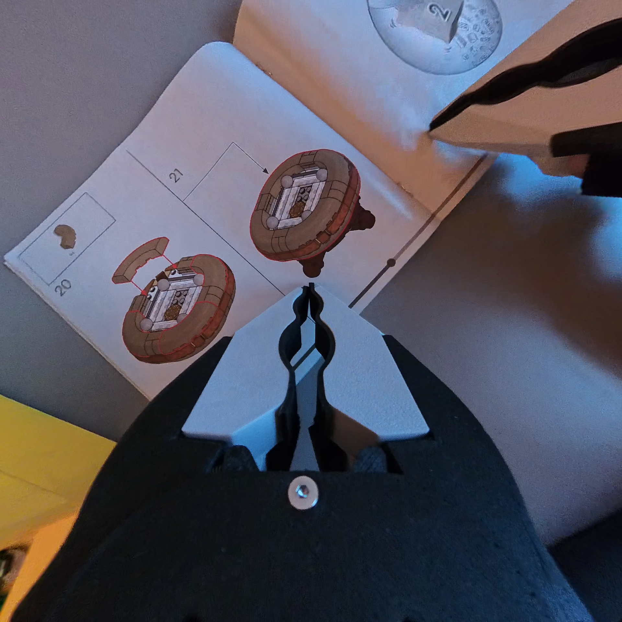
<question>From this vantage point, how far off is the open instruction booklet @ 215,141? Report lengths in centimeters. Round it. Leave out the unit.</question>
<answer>16</answer>
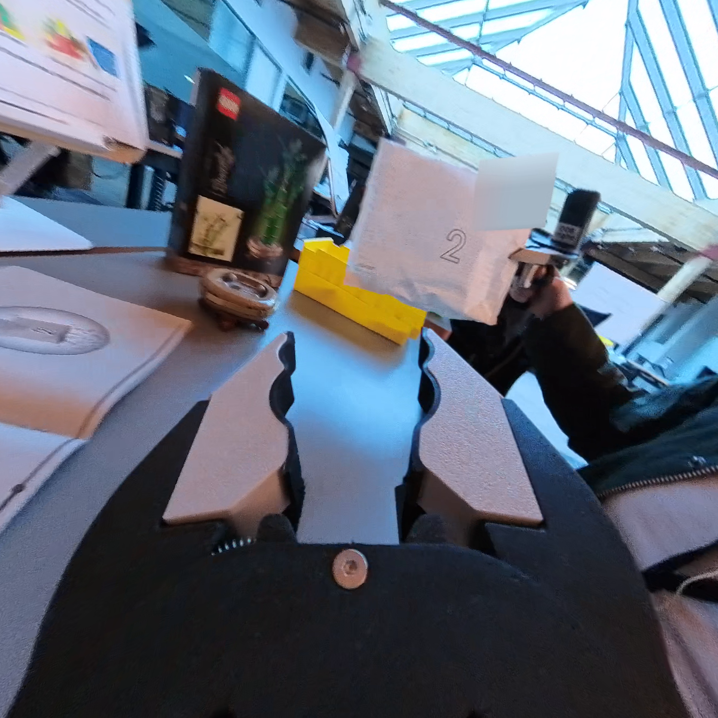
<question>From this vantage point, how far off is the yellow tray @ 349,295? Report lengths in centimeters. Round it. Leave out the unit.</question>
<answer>62</answer>
